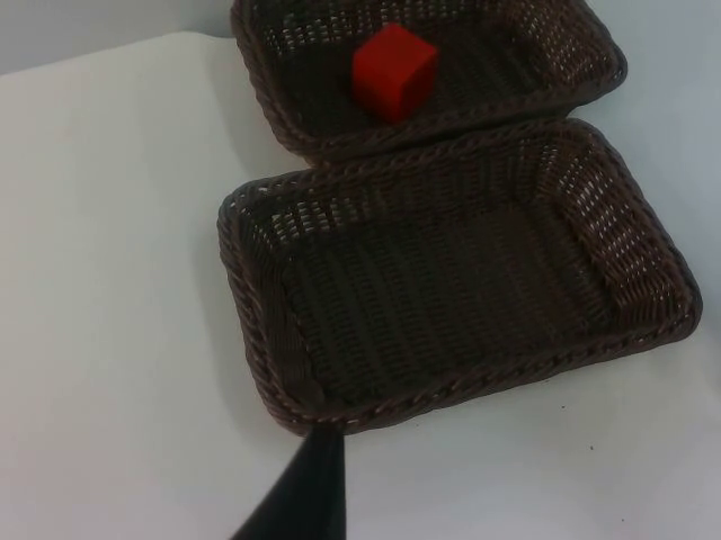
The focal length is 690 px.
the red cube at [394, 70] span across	7.3 centimeters
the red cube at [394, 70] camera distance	54.0 centimeters
